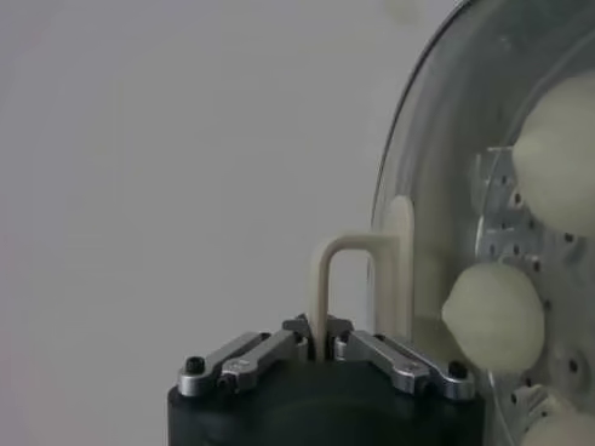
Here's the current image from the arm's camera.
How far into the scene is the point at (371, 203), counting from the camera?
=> Roughly 497 mm.
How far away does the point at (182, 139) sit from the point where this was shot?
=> Roughly 490 mm.
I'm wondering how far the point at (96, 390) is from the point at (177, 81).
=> Roughly 385 mm.
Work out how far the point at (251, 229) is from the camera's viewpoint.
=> Roughly 489 mm.
